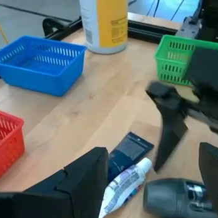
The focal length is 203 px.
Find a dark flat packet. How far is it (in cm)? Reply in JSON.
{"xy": [129, 150], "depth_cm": 28.4}
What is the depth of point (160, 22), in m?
0.633
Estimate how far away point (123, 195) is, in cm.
24.1
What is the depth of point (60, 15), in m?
2.830
